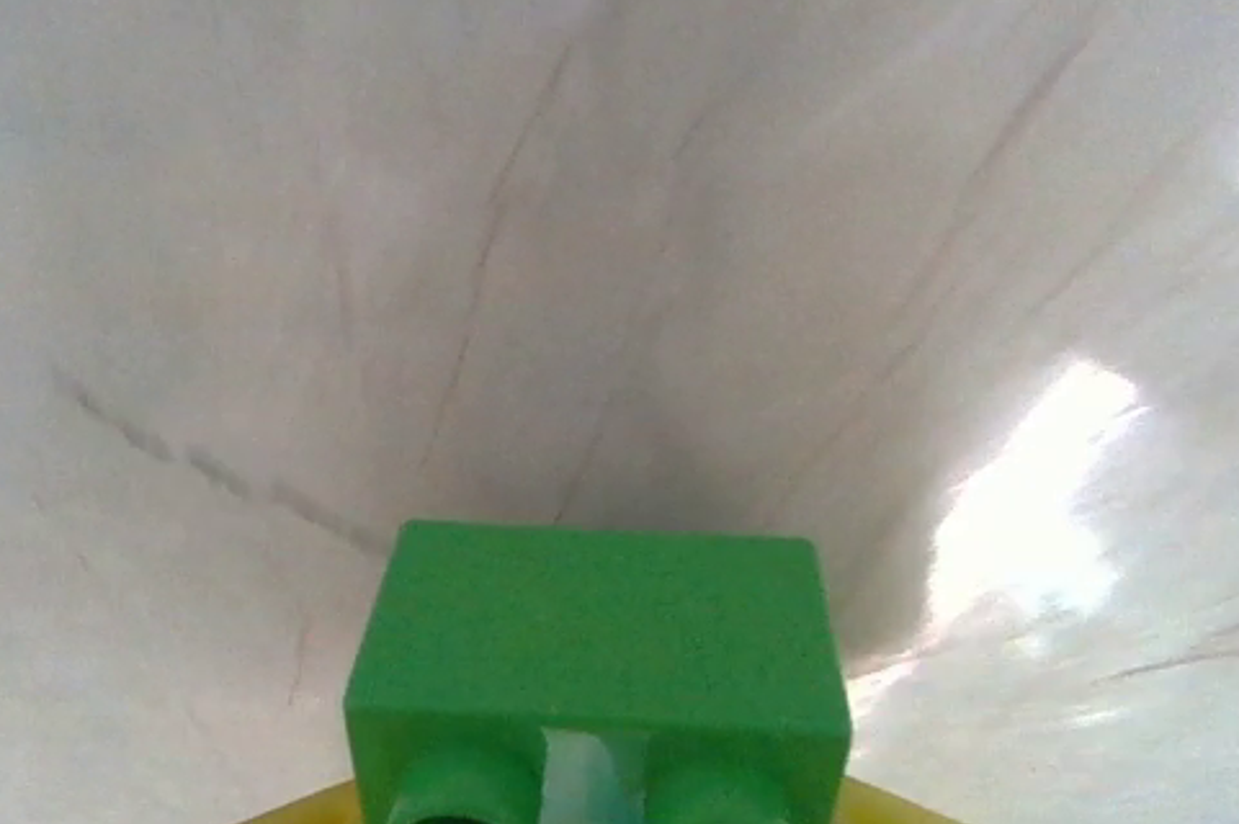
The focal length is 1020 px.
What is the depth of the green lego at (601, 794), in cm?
6.7
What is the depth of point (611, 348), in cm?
8.6
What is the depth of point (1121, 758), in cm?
9.9
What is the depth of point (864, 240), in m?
0.08
